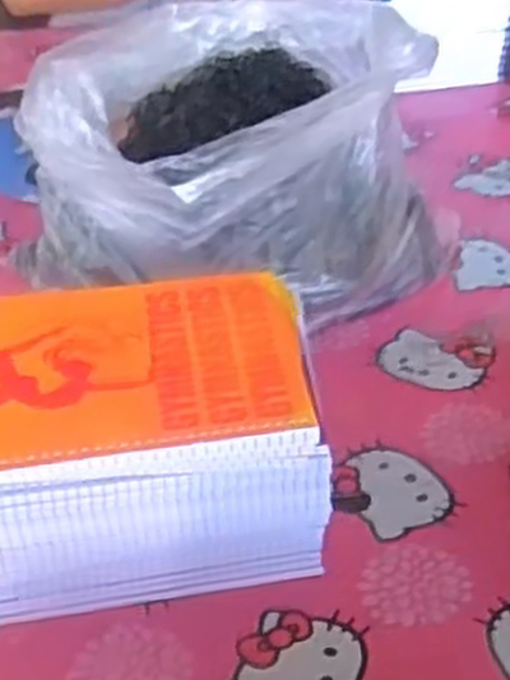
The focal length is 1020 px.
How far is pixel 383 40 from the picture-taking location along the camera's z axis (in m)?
0.793

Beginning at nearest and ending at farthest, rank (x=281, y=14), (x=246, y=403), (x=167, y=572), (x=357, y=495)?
1. (x=246, y=403)
2. (x=167, y=572)
3. (x=357, y=495)
4. (x=281, y=14)

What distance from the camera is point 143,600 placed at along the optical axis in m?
0.609

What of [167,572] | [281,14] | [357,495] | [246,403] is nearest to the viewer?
[246,403]

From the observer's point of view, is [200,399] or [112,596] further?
[112,596]

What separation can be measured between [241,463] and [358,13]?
439 mm

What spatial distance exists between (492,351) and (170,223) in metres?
0.278

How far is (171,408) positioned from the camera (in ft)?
1.755

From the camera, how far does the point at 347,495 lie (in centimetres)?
67.4

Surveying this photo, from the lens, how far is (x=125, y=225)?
69.9cm

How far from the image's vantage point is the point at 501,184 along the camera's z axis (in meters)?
1.001

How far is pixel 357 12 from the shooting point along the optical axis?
821 millimetres

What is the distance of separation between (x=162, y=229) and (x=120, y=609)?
0.244 metres

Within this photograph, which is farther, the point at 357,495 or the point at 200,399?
the point at 357,495

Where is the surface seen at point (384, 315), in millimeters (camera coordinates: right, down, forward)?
(106, -19, 830)

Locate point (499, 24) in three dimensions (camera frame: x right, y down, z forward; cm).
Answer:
(27.4, -35.0, 115.4)

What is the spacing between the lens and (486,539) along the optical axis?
2.075ft

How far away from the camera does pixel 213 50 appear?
33.56 inches

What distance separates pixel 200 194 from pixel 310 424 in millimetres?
208

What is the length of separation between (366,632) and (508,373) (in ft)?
0.883

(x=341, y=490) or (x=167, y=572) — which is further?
(x=341, y=490)

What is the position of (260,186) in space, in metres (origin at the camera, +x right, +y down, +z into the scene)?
(0.005, -0.101, 0.699)

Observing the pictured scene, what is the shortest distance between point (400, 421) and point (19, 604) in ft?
0.956
